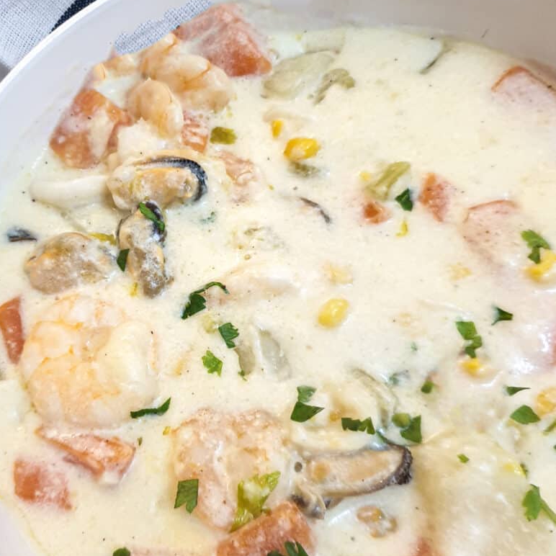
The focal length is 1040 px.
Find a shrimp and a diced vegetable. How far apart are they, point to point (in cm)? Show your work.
Shrimp: at (88, 364), depth ≈ 31.7 cm
Diced vegetable: at (93, 452), depth ≈ 31.2 cm
Offset across the image ≈ 2.6 cm
Depth offset = 31.7 - 31.2 = 0.5 cm
Straight-line distance = √(offset across the image² + depth offset²) = √(2.6² + 0.5²) = 2.6 cm
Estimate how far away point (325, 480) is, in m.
0.305
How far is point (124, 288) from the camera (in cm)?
34.2
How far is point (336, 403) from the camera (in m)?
0.320
